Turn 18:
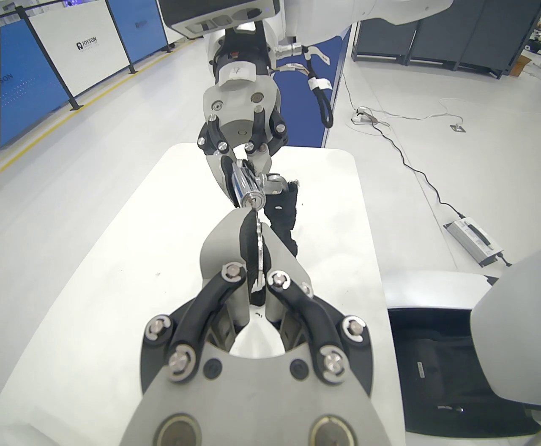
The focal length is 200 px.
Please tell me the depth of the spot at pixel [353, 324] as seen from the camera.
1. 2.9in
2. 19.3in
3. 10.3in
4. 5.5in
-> 1
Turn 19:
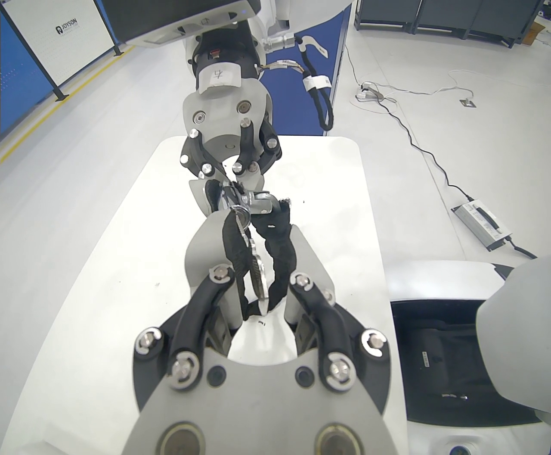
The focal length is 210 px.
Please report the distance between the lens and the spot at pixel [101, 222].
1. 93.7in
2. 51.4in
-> 2
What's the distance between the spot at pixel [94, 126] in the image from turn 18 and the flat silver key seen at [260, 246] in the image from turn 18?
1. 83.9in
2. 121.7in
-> 2
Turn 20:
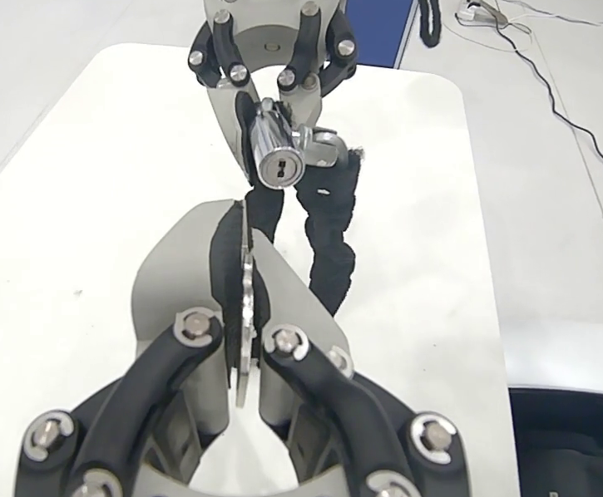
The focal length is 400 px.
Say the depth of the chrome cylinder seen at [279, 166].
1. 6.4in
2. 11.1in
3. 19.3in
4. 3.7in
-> 1
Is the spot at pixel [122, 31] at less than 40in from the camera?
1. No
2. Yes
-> 1
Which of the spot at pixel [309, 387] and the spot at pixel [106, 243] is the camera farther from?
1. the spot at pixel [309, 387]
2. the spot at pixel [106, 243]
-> 2
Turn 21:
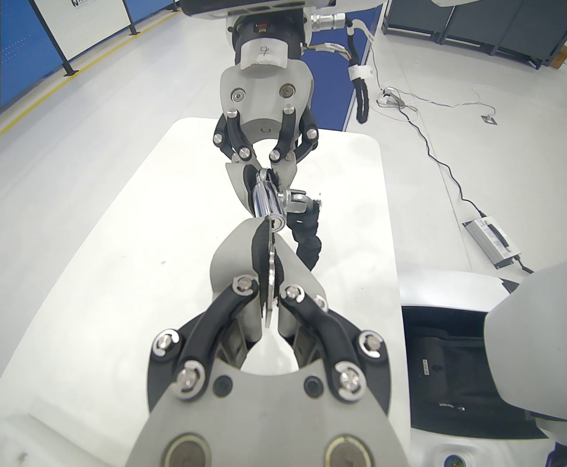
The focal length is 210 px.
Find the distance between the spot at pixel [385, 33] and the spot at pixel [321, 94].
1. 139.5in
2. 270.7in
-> 1
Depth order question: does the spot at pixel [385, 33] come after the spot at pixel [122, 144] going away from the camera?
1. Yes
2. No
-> 1
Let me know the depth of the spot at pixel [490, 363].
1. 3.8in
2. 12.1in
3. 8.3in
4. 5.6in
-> 2
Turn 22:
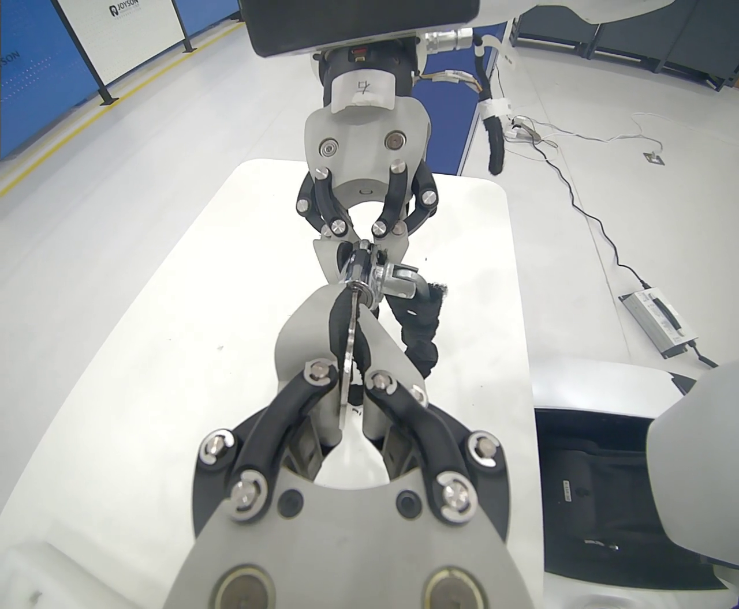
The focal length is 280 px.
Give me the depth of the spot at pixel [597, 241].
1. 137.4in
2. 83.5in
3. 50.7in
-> 3
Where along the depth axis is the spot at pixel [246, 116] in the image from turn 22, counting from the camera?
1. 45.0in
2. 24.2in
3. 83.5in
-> 3
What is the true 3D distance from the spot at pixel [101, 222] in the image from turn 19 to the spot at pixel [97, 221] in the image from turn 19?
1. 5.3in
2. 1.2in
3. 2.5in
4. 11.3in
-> 2
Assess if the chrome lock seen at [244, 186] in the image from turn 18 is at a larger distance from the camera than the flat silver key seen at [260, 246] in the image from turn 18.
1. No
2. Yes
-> 2
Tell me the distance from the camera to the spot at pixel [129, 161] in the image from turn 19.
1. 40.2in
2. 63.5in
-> 2
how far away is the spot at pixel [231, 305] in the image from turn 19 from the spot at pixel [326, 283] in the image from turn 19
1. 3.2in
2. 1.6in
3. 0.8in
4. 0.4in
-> 2
